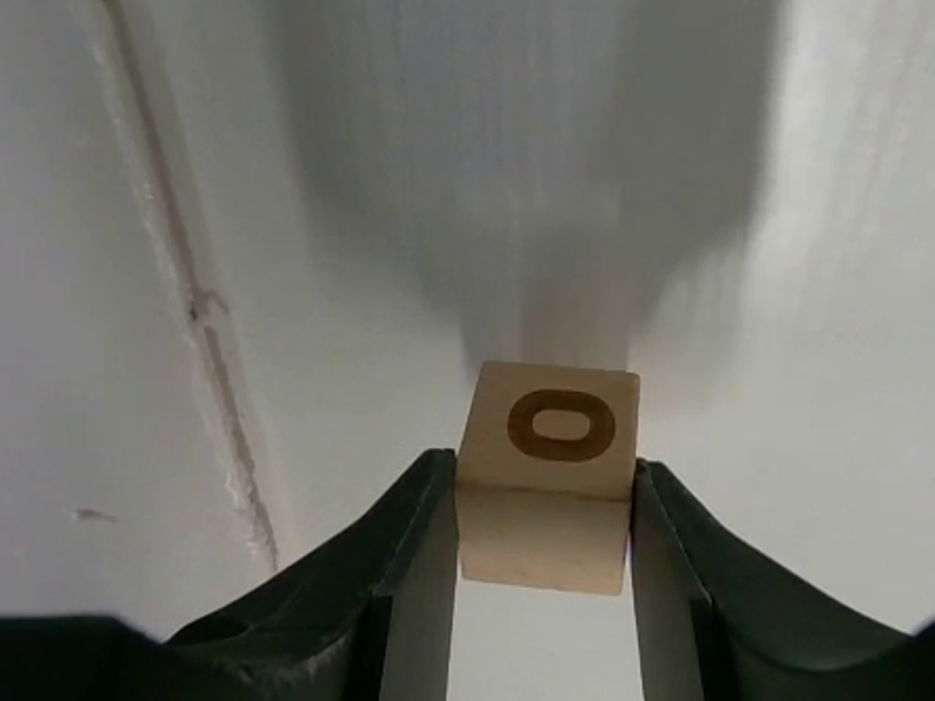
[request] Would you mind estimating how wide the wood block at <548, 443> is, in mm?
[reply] 28 mm
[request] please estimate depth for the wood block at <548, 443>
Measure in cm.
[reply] 13.6 cm
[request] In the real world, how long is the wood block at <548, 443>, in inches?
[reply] 1.6 in
